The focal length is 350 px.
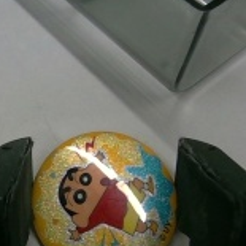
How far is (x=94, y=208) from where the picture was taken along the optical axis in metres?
0.086

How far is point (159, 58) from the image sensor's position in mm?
115

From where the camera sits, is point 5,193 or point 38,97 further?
point 38,97

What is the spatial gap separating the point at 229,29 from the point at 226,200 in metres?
0.061

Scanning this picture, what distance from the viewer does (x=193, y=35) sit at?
97mm

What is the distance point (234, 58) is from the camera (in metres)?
0.145

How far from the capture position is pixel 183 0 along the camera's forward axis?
9.2 centimetres

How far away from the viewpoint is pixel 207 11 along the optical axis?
0.089 meters

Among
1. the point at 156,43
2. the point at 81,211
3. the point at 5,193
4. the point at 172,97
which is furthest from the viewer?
the point at 172,97

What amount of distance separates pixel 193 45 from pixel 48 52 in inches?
2.43

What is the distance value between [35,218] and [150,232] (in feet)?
0.095

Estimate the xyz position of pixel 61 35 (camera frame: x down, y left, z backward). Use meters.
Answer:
(-0.036, 0.026, -0.143)

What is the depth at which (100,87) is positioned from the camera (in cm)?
13.1

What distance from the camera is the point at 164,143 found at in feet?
0.398

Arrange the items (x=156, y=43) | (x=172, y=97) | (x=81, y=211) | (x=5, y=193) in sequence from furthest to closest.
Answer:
(x=172, y=97), (x=156, y=43), (x=81, y=211), (x=5, y=193)

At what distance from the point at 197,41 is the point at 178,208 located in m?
0.045

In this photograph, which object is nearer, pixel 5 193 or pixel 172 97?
pixel 5 193

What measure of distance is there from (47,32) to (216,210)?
0.336ft

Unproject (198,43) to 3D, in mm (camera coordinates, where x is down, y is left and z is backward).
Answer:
(-22, -20, -100)

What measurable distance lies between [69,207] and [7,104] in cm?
5.5

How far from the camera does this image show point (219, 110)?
0.131m

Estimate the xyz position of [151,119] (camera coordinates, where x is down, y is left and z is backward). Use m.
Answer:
(-0.001, -0.010, -0.126)
